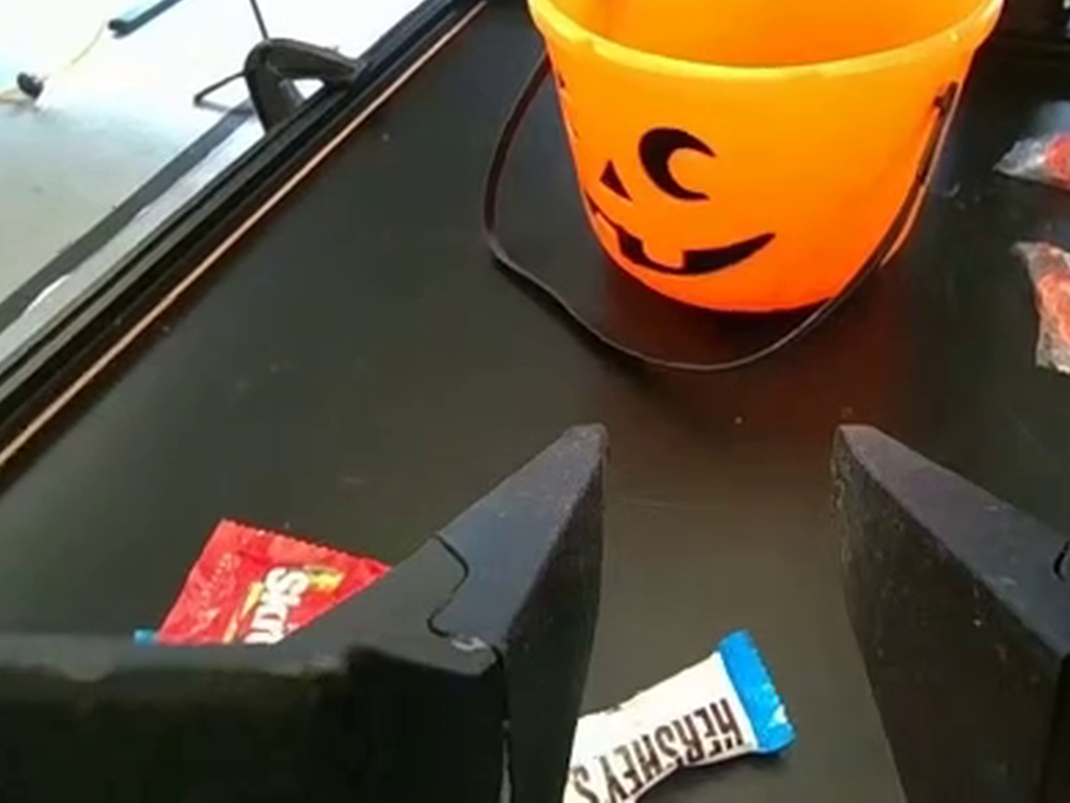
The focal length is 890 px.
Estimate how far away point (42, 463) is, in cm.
36.2
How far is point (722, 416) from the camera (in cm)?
35.7
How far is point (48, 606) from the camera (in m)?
0.32
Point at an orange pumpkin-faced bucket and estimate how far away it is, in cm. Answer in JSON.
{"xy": [768, 9], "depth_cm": 42.2}
